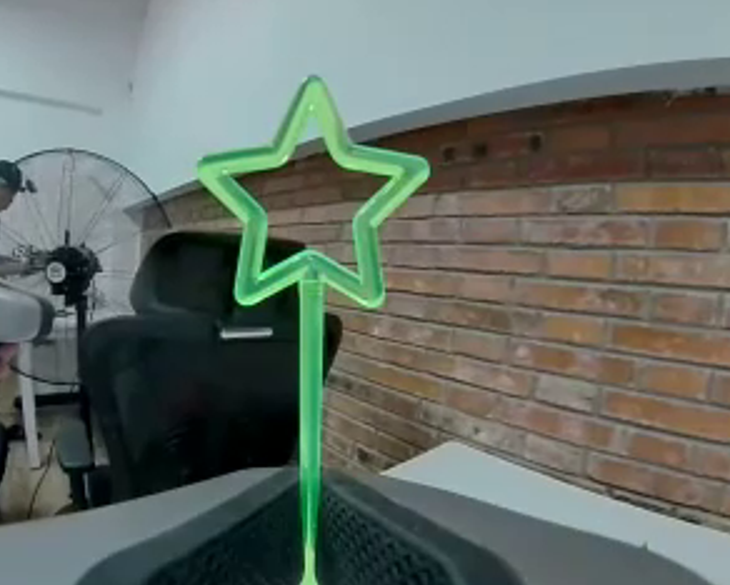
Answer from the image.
Quick sanity check: point column 221, row 351 more than 30cm out from the camera?
Answer:
yes
Need to know if point column 413, row 66 is further from the camera than point column 543, row 86.
Answer:
yes
Say the depth of point column 421, row 438. Measure in centimeters.
Answer:
87.3
In terms of depth, which comes first from the camera: point column 478, row 246 or point column 573, row 471?
Answer:
point column 573, row 471
How far from the camera would you say point column 326, row 428 is (centimeters)?
Answer:
109.6
I'd like to know the distance between point column 326, row 428 and point column 573, row 471. Measure in centimeters.
Answer:
68.5
